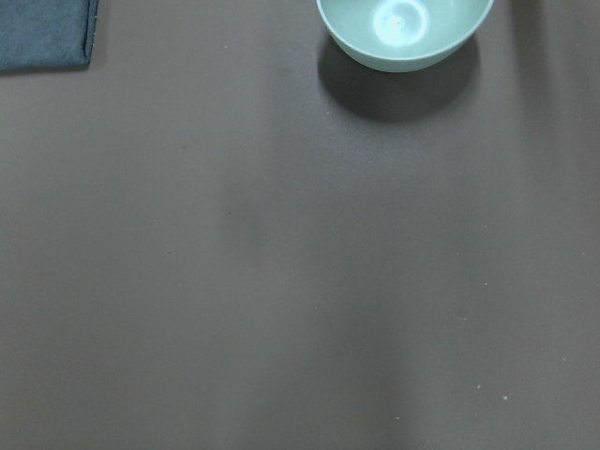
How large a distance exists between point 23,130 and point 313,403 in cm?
37.2

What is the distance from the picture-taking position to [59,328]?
38.1 cm

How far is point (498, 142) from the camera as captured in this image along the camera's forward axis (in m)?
0.351

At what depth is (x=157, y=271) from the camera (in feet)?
1.234

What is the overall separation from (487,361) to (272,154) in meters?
0.239

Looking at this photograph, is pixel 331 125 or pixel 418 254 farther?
pixel 331 125

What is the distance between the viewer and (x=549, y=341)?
12.60 inches

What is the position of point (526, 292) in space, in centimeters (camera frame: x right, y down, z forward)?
(17.1, 5.2, 32.8)

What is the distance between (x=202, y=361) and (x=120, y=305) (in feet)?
0.293

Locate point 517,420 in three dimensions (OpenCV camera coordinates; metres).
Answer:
(0.158, 0.143, 0.314)

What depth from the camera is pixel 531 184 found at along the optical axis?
0.341 m

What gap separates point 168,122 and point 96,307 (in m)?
0.177

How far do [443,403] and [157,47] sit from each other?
40.0 cm

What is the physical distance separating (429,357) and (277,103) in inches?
9.73

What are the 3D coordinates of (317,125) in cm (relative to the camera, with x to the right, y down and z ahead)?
(1.4, -8.6, 37.7)

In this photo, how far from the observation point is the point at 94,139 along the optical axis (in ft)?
1.338

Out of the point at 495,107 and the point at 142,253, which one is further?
the point at 142,253

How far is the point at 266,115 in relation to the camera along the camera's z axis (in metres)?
0.385

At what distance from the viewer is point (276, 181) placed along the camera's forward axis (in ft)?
1.226

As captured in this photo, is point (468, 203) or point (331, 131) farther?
point (331, 131)

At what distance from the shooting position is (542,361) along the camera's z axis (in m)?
0.318
